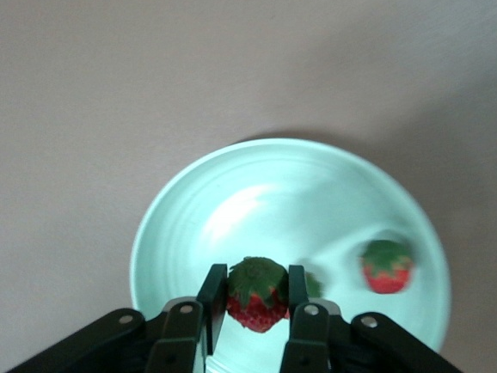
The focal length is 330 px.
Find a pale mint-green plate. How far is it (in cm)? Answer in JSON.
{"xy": [257, 189], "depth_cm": 21.7}
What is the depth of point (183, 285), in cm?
23.3
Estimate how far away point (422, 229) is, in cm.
19.4
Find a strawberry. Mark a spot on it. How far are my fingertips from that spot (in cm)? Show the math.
Where the fingertips would meet: pixel (256, 296), depth ≈ 16.4 cm
Strawberry: pixel (255, 306), depth ≈ 14.4 cm
Forward = object depth − fingertip depth = 14.4 − 16.4 = -2.0 cm
Right of the fingertips ≈ 0.1 cm
Down from the fingertips ≈ -0.3 cm
Straight-line distance = √(forward² + right² + down²) = √((-2.0)² + 0.1² + (-0.3)²) = 2.0 cm
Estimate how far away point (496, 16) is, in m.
0.192
